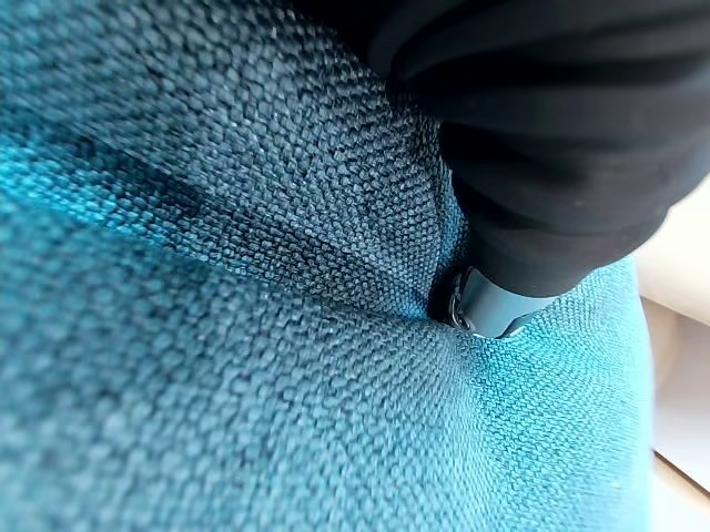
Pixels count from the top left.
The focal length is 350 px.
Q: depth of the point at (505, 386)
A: It's about 10.2 cm away.
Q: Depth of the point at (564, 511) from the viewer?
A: Somewhere near 9.8 cm.
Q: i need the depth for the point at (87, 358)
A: 4.5 cm from the camera.
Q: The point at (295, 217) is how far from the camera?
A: I'd say 6.8 cm.
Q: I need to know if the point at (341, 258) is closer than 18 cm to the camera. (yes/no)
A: Yes.
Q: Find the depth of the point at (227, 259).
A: Roughly 6.7 cm from the viewpoint.
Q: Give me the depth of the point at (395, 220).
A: 7.6 cm, roughly.
